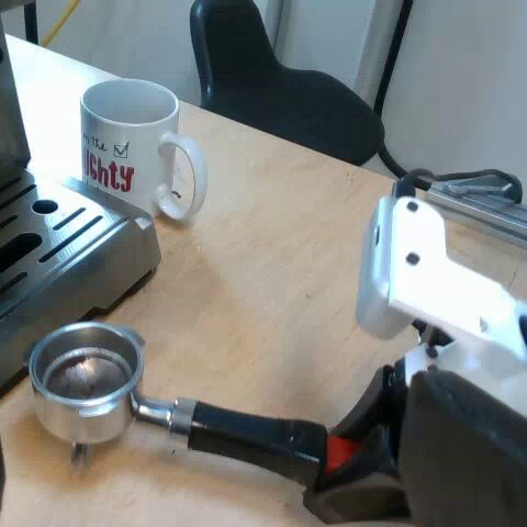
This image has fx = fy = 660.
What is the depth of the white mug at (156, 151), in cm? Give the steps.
True size ≈ 10.2 cm
Edge pixels: (81, 151), (200, 151)
Size in pixels = 200 - 81 = 119 px
Depth = focal length * true size / size in pixels = 660 * 10.2 / 119 = 56.6 cm
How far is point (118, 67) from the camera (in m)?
1.60
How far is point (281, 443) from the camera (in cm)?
34.3
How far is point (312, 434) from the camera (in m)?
0.35
